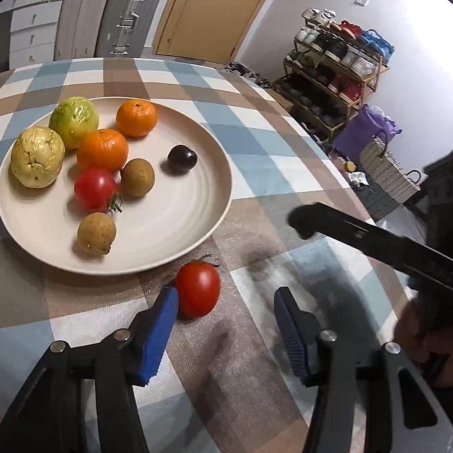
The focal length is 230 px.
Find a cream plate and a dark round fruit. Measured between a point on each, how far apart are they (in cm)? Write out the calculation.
Cream plate: pixel (161, 226), depth ≈ 20.8 cm
Dark round fruit: pixel (181, 159), depth ≈ 23.9 cm
Offset in the image plane ≈ 7.5 cm
Depth offset = 23.9 - 20.8 = 3.1 cm
Distance = √(offset in the image plane² + depth offset²) = √(7.5² + 3.1²) = 8.1 cm
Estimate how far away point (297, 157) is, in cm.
40.9
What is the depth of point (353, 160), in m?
1.452
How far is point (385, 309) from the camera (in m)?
0.282
